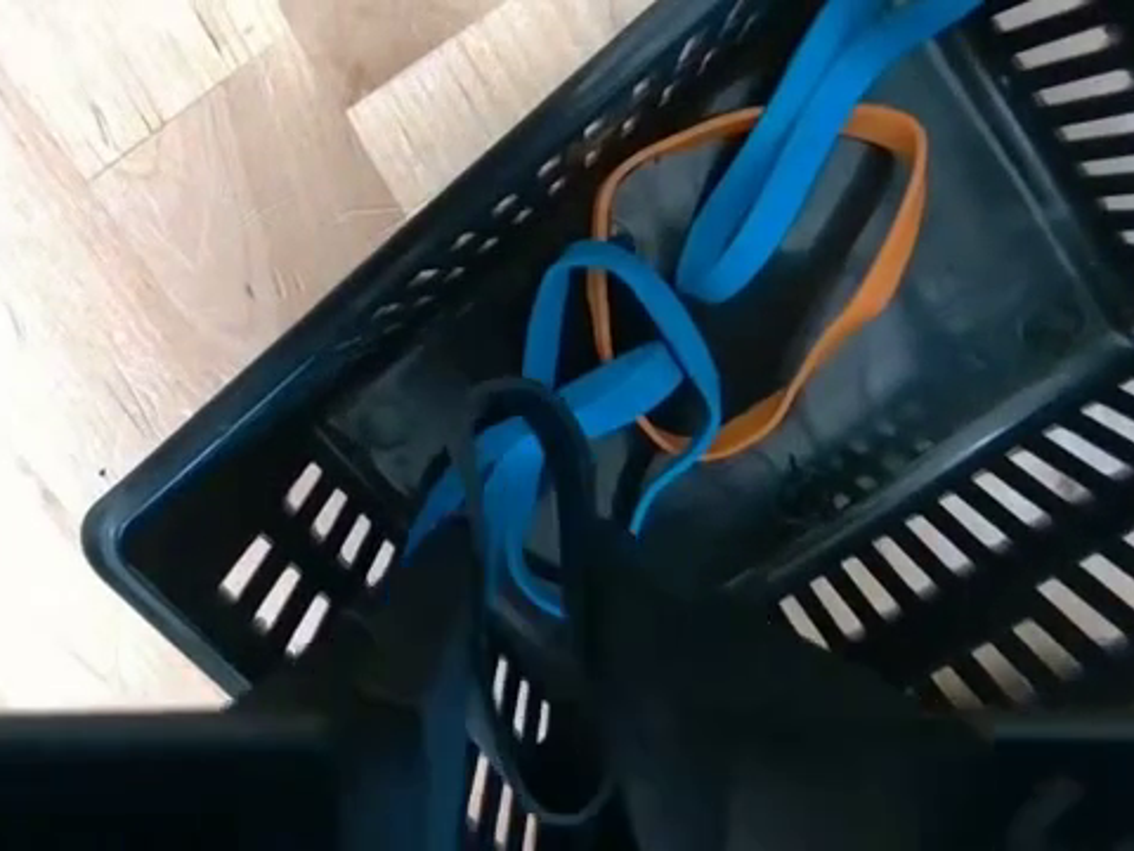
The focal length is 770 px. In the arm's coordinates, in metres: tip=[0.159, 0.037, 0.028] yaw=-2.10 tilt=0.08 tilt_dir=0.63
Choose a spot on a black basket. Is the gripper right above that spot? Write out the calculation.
Black basket: pixel (253, 544)
Where the gripper would land: (535, 497)
Offset right in the image ~ -0.044 m
Offset up in the image ~ -0.005 m
Image right, in the arm's axes = (cos(yaw), sin(yaw)) = (cos(-2.10), sin(-2.10)) = (-0.505, -0.863)
Image up, in the arm's axes = (-sin(yaw), cos(yaw)) = (0.863, -0.505)
Move = offset right * image right + offset up * image up = -0.044 * (-0.505, -0.863) + (-0.005) * (0.863, -0.505) = (0.018, 0.040) m
Target = tip + move = (0.159, 0.037) + (0.018, 0.040) = (0.177, 0.077) m
Distance to move = sqrt(0.018**2 + 0.040**2) = 0.044 m
Lined up (within 0.02 m)? 0.044 >= 0.02, so no
